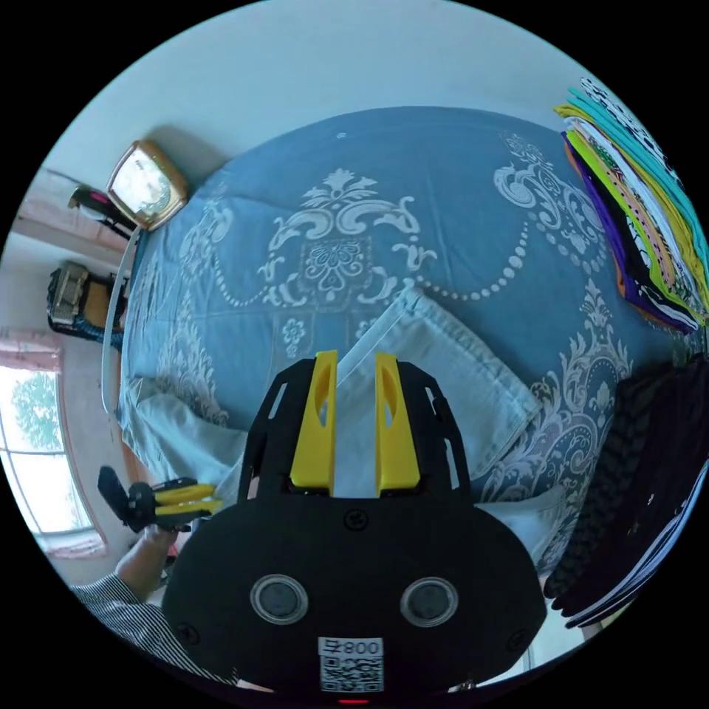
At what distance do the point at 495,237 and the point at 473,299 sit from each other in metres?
0.144

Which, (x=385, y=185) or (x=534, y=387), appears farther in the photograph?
(x=385, y=185)

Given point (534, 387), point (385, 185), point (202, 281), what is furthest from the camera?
point (202, 281)

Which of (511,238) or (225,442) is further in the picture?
(225,442)

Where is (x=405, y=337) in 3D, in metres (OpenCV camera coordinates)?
(0.077, -0.036, 0.333)

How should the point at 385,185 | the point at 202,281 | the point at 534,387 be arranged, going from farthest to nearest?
1. the point at 202,281
2. the point at 385,185
3. the point at 534,387

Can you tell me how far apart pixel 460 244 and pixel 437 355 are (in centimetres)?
20.9

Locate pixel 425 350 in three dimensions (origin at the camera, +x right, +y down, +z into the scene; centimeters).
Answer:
(10.7, -1.6, 32.3)

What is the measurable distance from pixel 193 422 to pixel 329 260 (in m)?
0.526

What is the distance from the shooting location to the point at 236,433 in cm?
39.5

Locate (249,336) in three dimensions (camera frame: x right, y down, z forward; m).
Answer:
(-0.241, -0.053, 0.427)

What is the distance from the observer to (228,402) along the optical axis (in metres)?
0.437

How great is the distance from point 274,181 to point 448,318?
2.068 feet

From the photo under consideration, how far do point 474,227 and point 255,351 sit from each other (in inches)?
20.06

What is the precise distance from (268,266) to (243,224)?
0.716 feet

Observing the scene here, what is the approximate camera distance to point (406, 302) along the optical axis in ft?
1.094

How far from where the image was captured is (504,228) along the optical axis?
0.292 metres

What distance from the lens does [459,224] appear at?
0.318 metres

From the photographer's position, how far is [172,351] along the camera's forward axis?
534mm

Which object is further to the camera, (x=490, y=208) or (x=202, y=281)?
(x=202, y=281)

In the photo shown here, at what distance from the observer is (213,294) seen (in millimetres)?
481

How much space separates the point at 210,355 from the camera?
0.466m

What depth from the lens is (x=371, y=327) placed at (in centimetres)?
35.0
